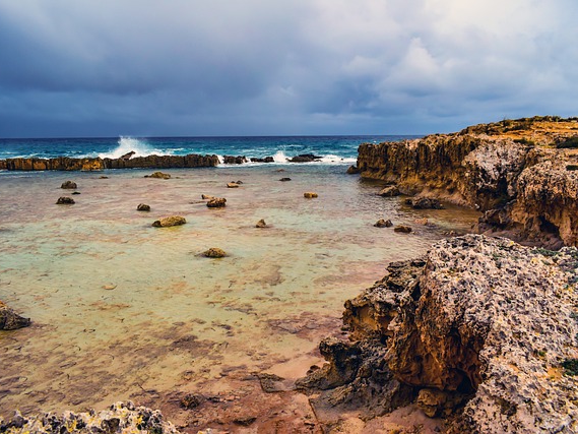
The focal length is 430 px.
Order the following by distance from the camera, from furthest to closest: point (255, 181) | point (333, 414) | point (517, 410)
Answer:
point (255, 181)
point (333, 414)
point (517, 410)

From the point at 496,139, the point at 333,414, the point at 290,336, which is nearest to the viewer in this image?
the point at 333,414

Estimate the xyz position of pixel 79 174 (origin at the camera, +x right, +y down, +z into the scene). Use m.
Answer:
(-24.34, -4.96, 50.01)

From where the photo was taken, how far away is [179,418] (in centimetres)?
602

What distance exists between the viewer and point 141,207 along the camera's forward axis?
23729 mm

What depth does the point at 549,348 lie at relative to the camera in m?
3.64

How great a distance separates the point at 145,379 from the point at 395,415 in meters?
4.13

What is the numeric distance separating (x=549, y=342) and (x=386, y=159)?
40.9 metres

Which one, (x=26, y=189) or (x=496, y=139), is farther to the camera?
(x=26, y=189)

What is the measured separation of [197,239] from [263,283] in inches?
233

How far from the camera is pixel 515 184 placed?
1659cm

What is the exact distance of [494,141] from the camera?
22.6m

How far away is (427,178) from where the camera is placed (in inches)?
1263

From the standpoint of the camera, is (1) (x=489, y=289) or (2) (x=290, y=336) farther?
(2) (x=290, y=336)

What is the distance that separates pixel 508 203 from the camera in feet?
51.2

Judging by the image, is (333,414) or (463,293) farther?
(333,414)

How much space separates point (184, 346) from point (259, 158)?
7078cm

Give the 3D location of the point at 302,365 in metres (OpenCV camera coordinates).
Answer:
(0.23, 2.58, 7.43)

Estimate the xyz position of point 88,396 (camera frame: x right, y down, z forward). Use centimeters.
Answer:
(-309, 278, 665)

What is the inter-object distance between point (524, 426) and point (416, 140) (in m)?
36.3

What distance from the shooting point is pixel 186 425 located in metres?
5.85

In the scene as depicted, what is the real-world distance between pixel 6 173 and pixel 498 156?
53196mm

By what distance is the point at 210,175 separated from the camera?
48.5m
